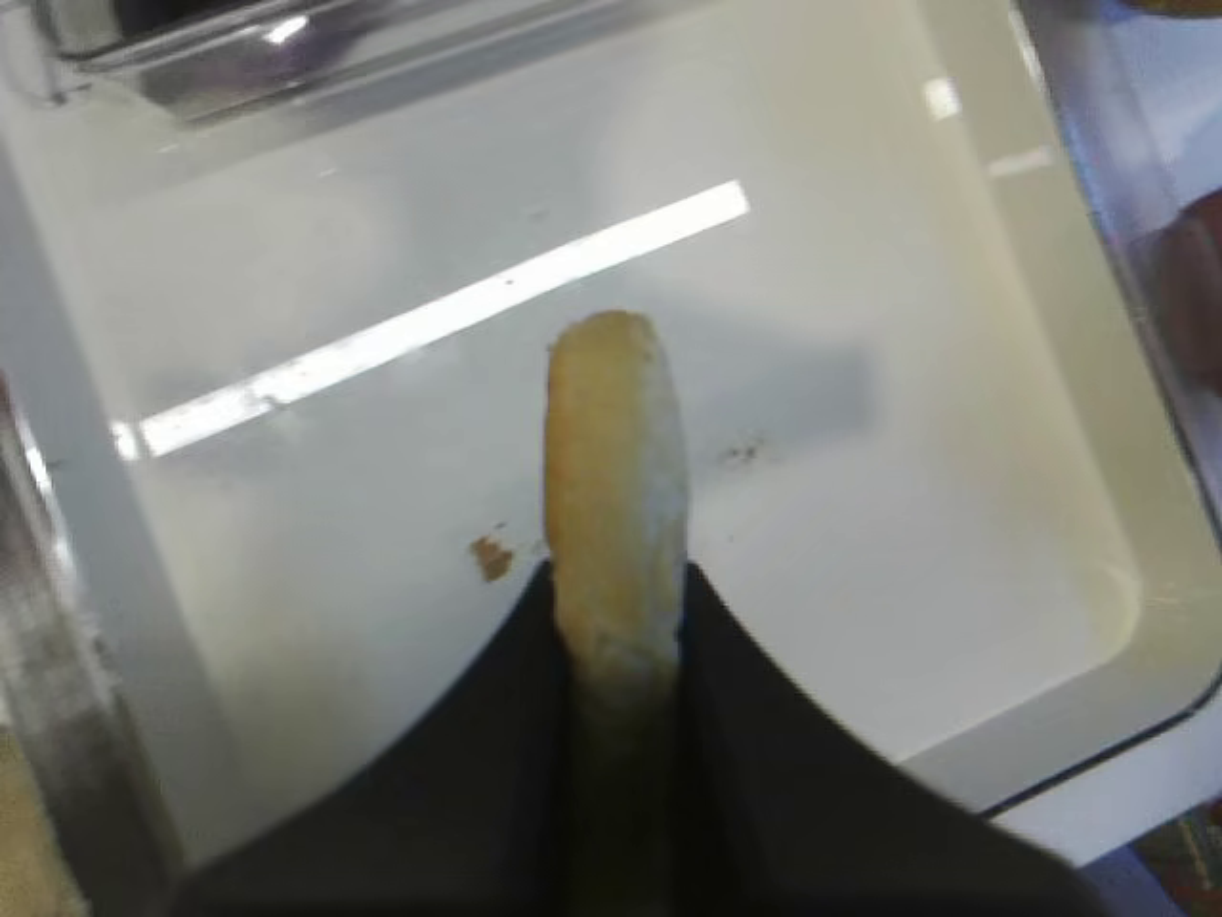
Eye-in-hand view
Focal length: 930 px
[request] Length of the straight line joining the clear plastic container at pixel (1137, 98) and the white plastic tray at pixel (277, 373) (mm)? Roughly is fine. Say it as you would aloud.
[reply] Two hundred forty-four millimetres
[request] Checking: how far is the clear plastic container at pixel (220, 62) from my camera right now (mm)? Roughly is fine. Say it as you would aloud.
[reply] Two hundred seventeen millimetres
